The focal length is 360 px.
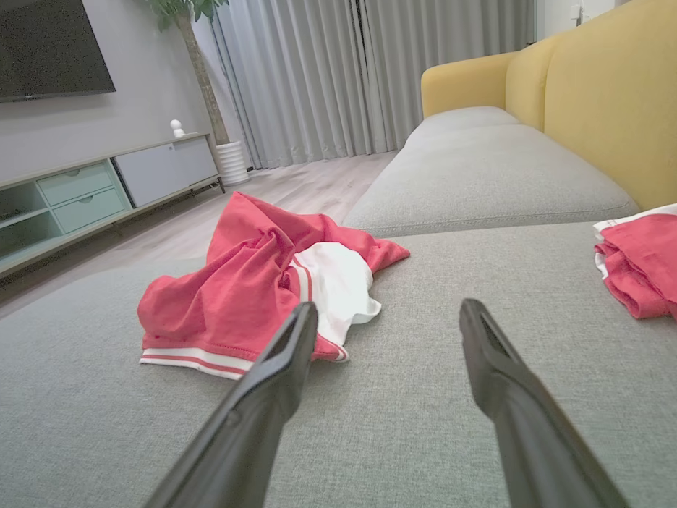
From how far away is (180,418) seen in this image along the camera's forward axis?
250mm

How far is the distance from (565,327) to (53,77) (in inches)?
115.15

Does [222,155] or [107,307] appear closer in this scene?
[107,307]

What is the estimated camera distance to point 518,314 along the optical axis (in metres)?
0.259

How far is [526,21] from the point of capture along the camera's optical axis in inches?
117.08

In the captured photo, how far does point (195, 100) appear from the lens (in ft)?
11.484

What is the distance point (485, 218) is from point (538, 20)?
10.141ft

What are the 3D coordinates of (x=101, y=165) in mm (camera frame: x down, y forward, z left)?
(-499, 2222, 1340)

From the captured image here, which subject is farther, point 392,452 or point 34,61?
point 34,61

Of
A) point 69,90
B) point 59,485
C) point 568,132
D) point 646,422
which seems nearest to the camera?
point 646,422

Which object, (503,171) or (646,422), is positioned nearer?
(646,422)

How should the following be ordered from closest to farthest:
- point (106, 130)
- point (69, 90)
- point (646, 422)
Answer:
1. point (646, 422)
2. point (69, 90)
3. point (106, 130)

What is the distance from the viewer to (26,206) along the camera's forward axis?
1.972 metres

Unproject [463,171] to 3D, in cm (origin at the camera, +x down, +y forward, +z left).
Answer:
(-18.0, 76.6, -27.4)

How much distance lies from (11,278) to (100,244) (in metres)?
0.472

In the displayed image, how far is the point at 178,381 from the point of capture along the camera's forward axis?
287mm

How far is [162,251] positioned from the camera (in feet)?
6.625

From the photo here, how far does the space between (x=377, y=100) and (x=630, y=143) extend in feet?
10.612

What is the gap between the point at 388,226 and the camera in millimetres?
662

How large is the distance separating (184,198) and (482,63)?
2.592 meters

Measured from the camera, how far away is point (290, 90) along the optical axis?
3807mm

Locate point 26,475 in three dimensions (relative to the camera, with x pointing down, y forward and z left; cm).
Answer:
(14.9, 24.4, 21.1)

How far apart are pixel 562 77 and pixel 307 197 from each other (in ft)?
5.484
